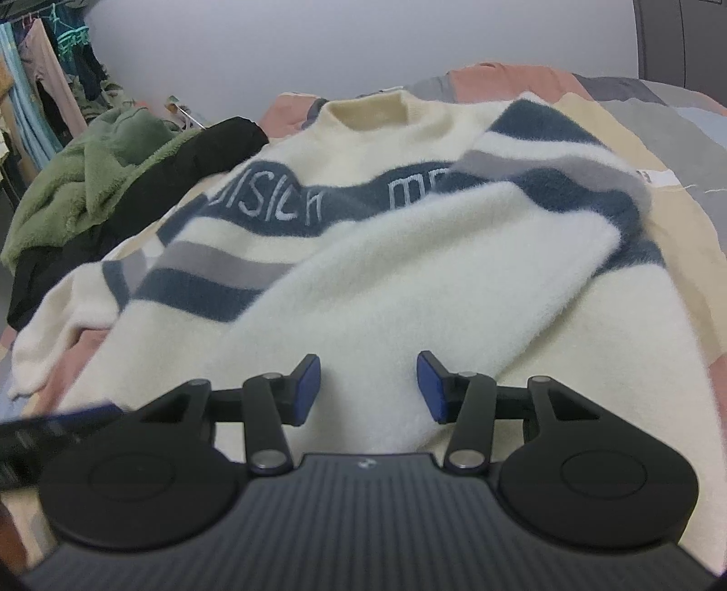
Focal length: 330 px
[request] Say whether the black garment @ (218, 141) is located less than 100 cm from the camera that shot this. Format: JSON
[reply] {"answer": true}
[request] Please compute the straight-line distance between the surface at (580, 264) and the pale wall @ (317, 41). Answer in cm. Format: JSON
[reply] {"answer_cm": 157.3}
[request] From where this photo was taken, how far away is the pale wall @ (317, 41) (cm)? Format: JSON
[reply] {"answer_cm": 124.4}
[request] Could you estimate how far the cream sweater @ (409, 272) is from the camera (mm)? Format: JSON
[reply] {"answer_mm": 191}
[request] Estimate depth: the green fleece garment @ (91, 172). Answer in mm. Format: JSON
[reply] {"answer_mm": 467}
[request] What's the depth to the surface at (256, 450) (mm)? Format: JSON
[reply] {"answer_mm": 58}
